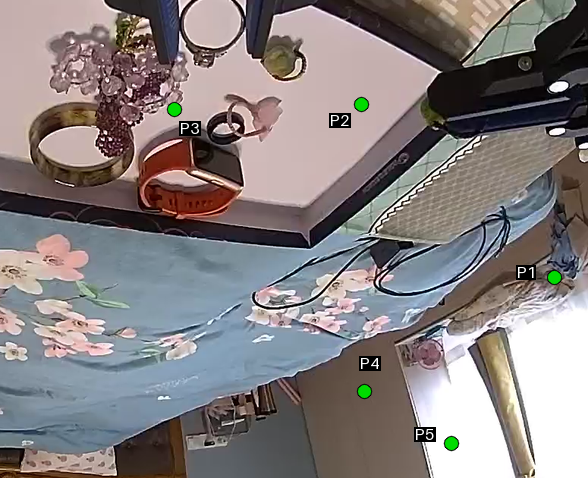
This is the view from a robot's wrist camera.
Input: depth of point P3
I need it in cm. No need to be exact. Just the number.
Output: 25
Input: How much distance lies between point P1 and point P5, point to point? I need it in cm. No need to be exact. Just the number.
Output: 111
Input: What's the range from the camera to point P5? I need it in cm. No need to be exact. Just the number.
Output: 245
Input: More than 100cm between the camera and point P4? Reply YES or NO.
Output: YES
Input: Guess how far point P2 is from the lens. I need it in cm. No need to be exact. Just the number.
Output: 29
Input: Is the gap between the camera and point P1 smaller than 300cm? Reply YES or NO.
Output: YES
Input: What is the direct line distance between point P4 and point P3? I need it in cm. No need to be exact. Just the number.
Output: 265
